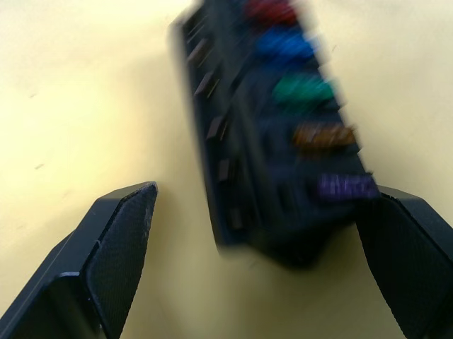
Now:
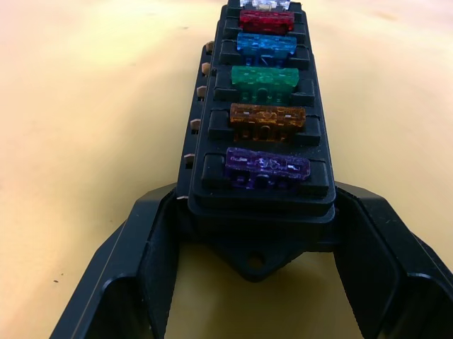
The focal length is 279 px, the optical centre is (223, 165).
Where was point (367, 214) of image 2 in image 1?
on the gripper
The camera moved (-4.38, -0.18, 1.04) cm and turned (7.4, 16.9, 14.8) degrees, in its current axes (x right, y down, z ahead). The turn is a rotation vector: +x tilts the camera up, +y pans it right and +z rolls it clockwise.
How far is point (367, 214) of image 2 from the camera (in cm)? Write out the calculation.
Match in image 1: it moves with the camera, so can't triangulate
Depth ≈ 6.7 cm
